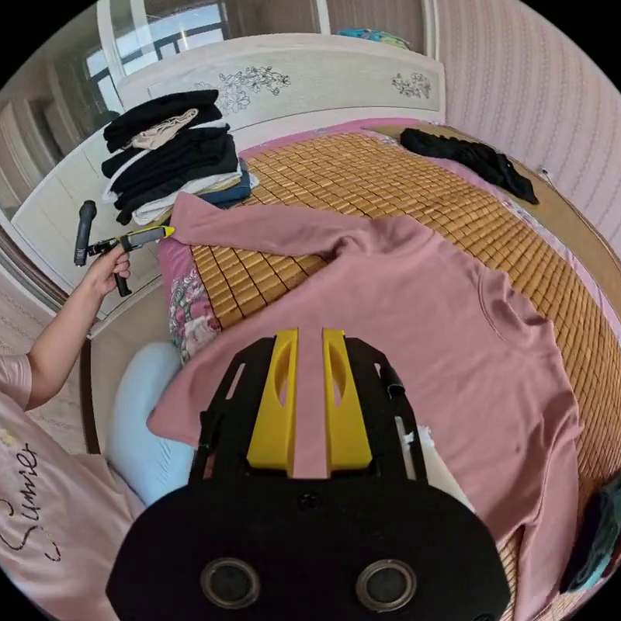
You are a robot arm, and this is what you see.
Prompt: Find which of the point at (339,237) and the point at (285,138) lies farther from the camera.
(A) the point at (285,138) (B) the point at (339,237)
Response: A

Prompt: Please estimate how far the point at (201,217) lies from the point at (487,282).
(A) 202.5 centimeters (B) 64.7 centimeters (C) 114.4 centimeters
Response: B

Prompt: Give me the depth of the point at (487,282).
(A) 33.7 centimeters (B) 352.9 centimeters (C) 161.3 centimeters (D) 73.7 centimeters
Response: A

